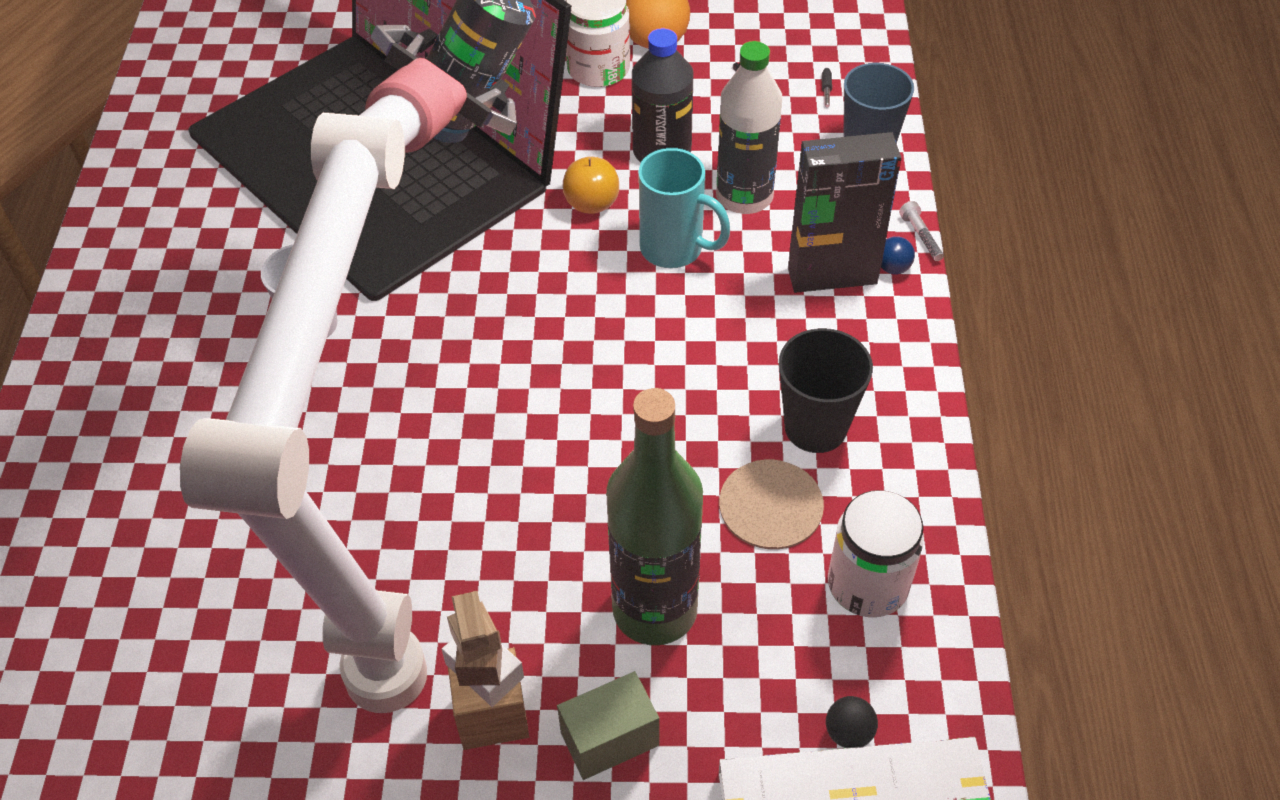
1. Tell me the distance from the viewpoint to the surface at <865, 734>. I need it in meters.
approx. 1.13 meters
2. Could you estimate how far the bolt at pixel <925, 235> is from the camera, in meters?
approx. 1.48 meters
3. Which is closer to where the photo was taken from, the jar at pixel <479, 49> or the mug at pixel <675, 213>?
the jar
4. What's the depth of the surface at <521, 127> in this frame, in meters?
approx. 1.52 meters
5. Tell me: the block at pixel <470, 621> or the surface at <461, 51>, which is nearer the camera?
the block at pixel <470, 621>
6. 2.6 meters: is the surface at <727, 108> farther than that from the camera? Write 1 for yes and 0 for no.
0
